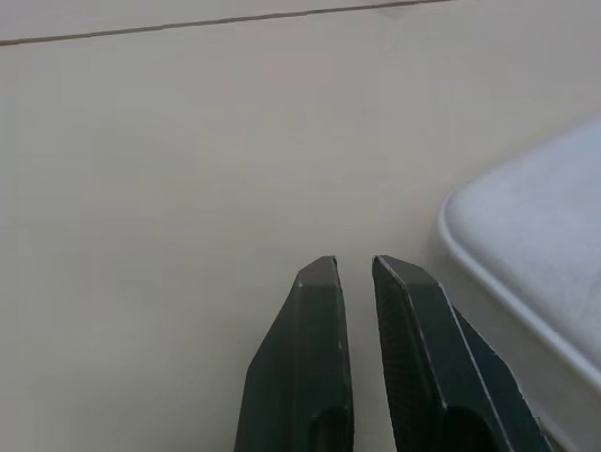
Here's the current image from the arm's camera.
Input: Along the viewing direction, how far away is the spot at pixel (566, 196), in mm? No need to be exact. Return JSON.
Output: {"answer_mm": 106}
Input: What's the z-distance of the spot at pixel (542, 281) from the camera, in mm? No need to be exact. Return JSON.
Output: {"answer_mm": 88}
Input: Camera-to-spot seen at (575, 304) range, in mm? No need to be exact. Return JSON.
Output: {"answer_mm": 84}
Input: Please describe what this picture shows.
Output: The picture shows two dark gripper fingers above a plain, light-coloured surface, with part of a pale, smooth object at the right and a thin dark line running across the top.
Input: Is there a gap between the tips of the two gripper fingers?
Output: Yes, the tips of the two gripper fingers are separated by a gap.
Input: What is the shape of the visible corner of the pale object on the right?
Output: Rounded
